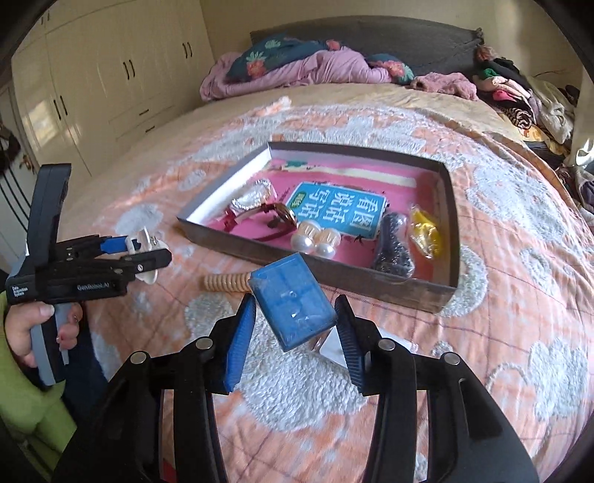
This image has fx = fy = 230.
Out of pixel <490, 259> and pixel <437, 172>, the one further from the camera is pixel <437, 172>.
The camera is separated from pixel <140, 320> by 208 millimeters.
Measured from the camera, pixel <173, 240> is 286 millimeters away.
